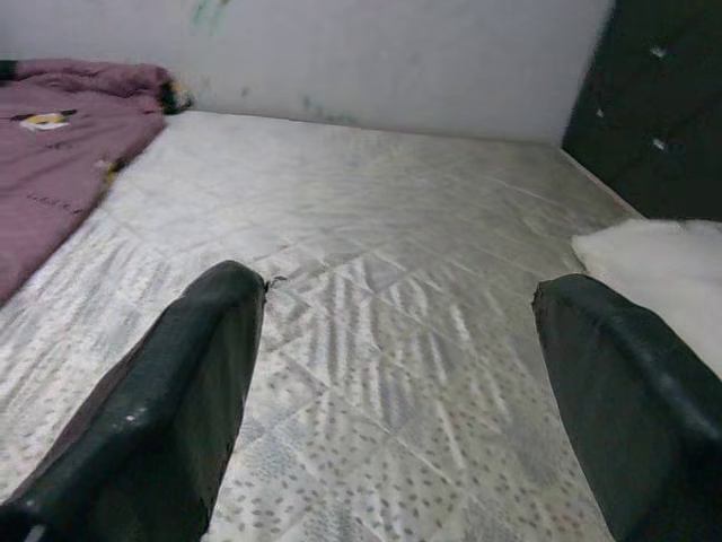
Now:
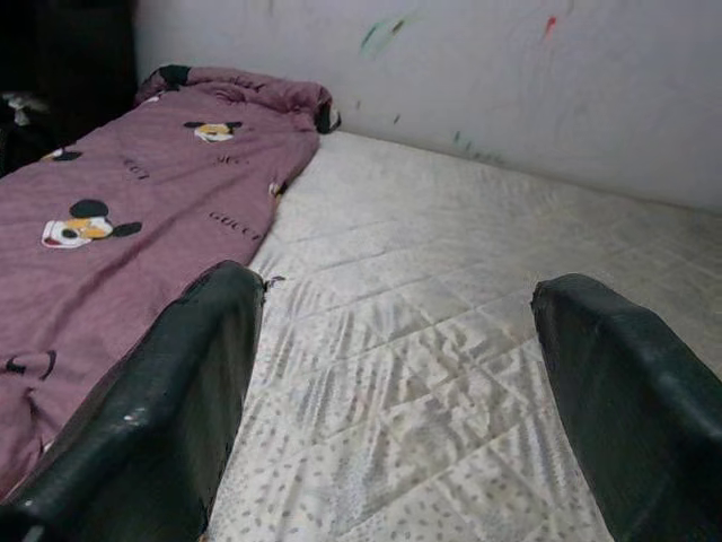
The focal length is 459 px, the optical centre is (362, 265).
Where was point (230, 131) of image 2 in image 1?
[64, 119]
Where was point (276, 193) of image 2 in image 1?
[109, 171]
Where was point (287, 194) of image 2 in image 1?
[123, 172]
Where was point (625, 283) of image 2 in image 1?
[448, 209]
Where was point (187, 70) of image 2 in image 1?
[13, 64]
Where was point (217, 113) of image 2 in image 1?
[50, 104]
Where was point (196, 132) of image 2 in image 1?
[24, 123]
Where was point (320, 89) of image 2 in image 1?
[157, 70]
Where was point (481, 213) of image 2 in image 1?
[322, 167]
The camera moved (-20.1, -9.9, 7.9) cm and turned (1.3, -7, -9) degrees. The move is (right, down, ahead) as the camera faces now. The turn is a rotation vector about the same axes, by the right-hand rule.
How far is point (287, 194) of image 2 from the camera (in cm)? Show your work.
In image 1: (123, 172)
Lens distortion: small
Without the rotation = (123, 172) rotated by (-1.3, 7, 9) degrees = (206, 157)
Disparity in x = 206 − 287 = -81 px
Pixels from centre = 206 − 362 = -156 px
Depth = (focal length × move right − pixels from centre × move ahead) ÷ disparity = (459 × (-20.1) − (-156) × 7.9) ÷ (-81) = (-9225.9 − (-1232.4)) ÷ (-81) = -7993.5 ÷ (-81) = 98.7 cm
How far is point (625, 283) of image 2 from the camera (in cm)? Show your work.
In image 1: (448, 209)
Lens distortion: small
Without the rotation = (448, 209) rotated by (-1.3, 7, 9) degrees = (514, 237)
Disparity in x = 514 − 625 = -111 px
Pixels from centre = 514 − 362 = 152 px
Depth = (focal length × move right − pixels from centre × move ahead) ÷ disparity = (459 × (-20.1) − 152 × 7.9) ÷ (-111) = (-9225.9 − 1200.8) ÷ (-111) = -10426.7 ÷ (-111) = 93.9 cm
